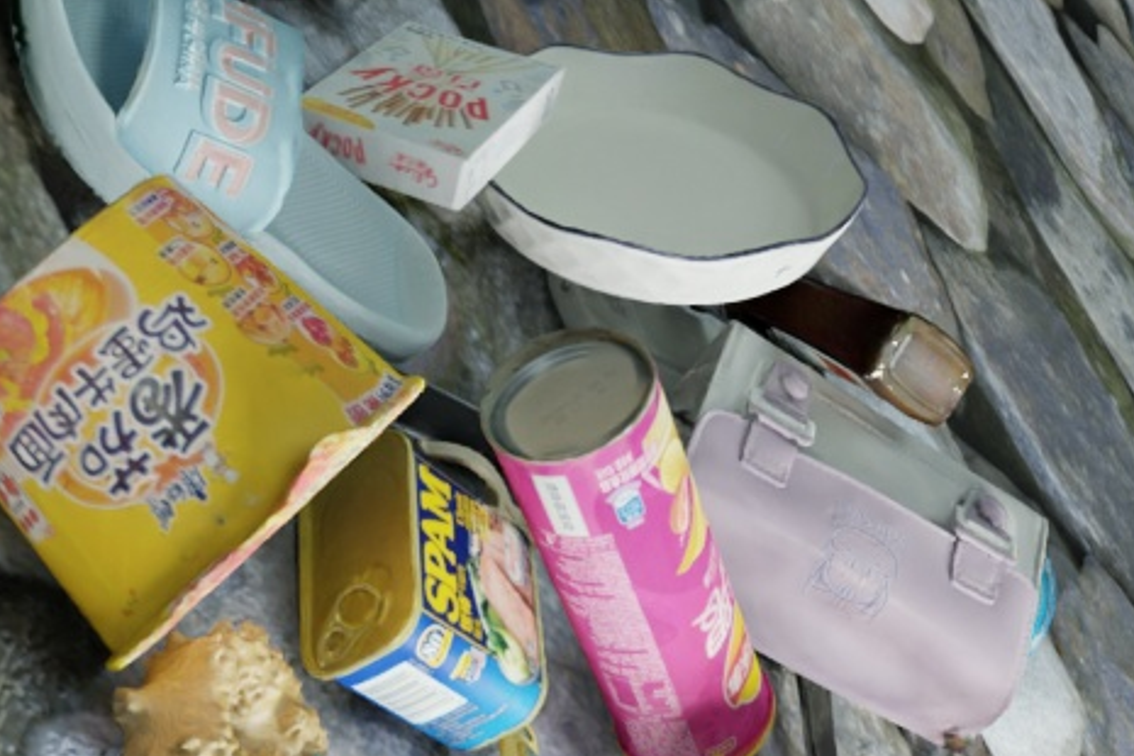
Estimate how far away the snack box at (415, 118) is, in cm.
104.0
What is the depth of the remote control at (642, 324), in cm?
117.3
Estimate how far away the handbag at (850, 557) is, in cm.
108.7
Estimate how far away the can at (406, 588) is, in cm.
86.0
